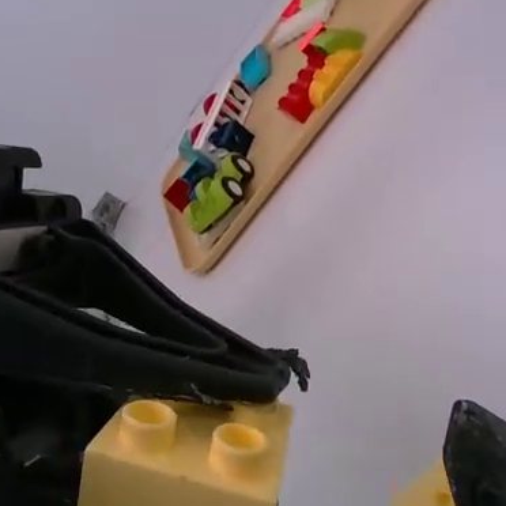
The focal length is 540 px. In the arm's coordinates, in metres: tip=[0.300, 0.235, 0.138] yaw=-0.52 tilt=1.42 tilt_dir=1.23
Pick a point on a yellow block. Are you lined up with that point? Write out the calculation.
Yellow block: at (176, 503)
Spot straight below the gripper: (228, 433)
Error right in the picture ≈ -0.007 m
Error up in the picture ≈ -0.012 m
Picture right, in the arm's axes = (cos(yaw), sin(yaw)) = (cos(-0.52), sin(-0.52)) = (0.868, -0.497)
Picture up, in the arm's axes = (-sin(yaw), cos(yaw)) = (0.497, 0.868)
Move = error right × picture right + error up × picture up = -0.007 × (0.868, -0.497) + (-0.012) × (0.497, 0.868) = (-0.012, -0.007) m
Goal = tip + move = (0.300, 0.235) + (-0.012, -0.007) = (0.288, 0.228) m
Distance to move = √((-0.012)² + (-0.007)²) = 0.014 m
Lined up (within 0.02 m)? 0.014 < 0.02, so yes
